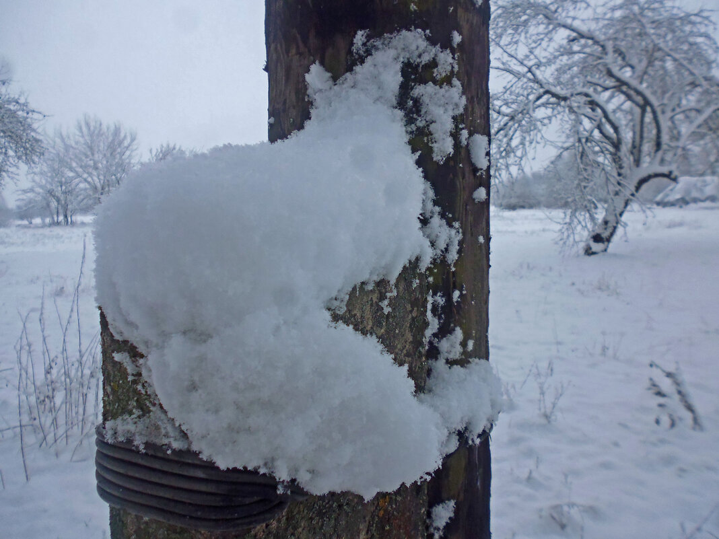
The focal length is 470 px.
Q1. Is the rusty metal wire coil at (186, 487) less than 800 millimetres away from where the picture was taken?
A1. Yes

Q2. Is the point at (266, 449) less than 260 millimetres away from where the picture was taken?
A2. No

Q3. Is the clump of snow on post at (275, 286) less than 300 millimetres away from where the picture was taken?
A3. No

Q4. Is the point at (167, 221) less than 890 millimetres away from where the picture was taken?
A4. Yes

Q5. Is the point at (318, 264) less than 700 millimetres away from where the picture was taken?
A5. Yes

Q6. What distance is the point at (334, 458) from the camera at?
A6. 0.459 metres

